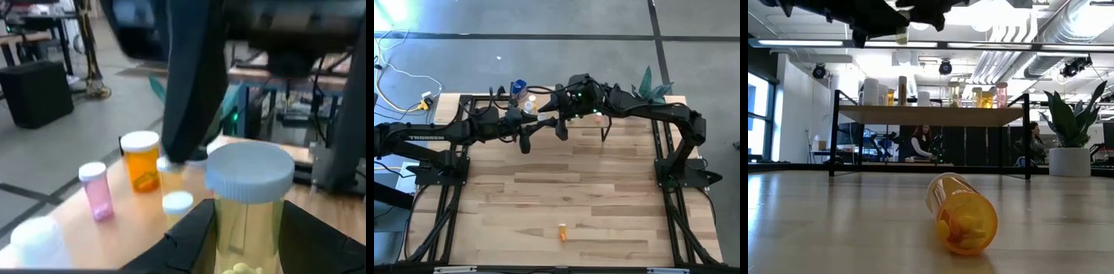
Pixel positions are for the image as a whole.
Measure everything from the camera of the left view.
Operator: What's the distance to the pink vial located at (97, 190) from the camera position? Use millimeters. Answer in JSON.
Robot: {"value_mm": 303}
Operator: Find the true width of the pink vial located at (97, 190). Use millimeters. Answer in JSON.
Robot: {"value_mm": 23}
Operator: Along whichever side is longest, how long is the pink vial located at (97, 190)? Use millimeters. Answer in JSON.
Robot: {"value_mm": 65}
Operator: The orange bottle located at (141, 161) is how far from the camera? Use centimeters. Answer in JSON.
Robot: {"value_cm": 35.4}
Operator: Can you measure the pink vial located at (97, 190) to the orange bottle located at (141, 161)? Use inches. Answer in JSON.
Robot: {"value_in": 2.6}
